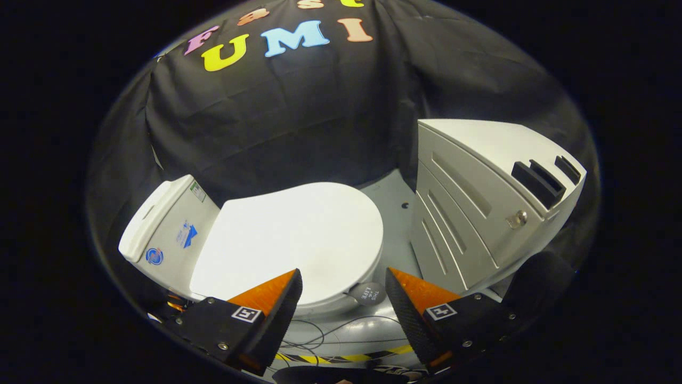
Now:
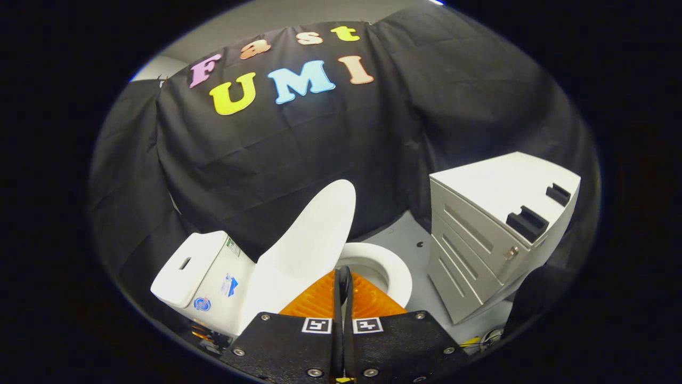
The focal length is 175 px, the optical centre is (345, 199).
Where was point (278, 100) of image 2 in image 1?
[267, 53]
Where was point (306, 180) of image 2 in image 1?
[288, 128]
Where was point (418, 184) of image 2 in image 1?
[410, 142]
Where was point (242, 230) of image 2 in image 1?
[221, 179]
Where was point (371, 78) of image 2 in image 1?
[370, 37]
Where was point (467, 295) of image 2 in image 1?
[450, 273]
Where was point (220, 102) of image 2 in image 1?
[210, 61]
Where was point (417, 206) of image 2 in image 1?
[407, 165]
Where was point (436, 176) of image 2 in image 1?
[426, 121]
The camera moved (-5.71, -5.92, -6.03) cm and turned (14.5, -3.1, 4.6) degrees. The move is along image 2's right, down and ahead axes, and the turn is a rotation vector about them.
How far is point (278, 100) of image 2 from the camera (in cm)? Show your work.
In image 1: (267, 53)
Lens distortion: too large to triangulate
Depth by eye ≈ 81.4 cm
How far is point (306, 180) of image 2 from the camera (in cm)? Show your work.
In image 1: (288, 128)
Lens distortion: too large to triangulate
Depth by eye ≈ 101.1 cm
